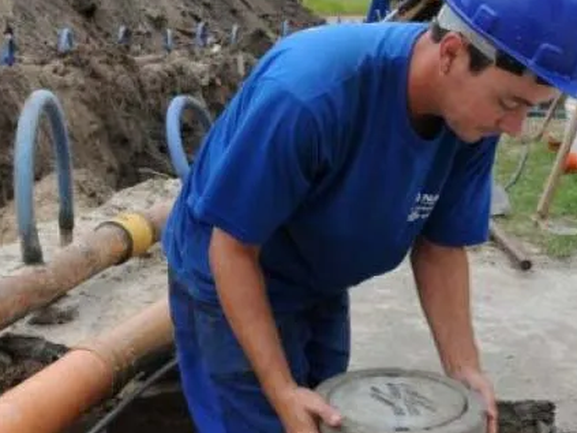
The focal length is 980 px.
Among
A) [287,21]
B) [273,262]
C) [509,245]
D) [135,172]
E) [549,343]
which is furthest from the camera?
[287,21]

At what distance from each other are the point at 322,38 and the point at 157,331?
1645mm

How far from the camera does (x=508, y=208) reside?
6.32 metres

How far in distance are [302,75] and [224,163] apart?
0.26 meters

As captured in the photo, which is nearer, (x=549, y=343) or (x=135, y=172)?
(x=549, y=343)

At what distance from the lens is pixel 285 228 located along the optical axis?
2535 millimetres

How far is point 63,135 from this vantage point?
435cm

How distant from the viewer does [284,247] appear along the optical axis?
2.61 metres

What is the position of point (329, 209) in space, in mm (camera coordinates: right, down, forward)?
(100, -16, 2385)

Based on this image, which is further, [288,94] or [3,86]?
[3,86]

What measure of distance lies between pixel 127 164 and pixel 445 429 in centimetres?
793

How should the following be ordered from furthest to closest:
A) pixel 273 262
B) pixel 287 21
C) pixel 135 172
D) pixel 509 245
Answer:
pixel 287 21
pixel 135 172
pixel 509 245
pixel 273 262

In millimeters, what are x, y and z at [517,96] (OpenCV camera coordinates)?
(482, -252, 2056)

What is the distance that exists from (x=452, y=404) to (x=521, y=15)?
3.07 feet

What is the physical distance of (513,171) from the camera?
824 cm

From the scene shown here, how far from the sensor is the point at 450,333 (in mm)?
2674

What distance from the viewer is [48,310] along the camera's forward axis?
3938mm

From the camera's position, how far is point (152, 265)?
4.74m

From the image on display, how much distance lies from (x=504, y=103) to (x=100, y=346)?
70.1 inches

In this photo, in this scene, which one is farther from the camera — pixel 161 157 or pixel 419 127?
pixel 161 157

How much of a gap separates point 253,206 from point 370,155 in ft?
1.03

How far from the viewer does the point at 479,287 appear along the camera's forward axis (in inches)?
177

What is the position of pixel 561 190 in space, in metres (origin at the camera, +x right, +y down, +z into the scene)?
(2.03, -0.19, 7.25)
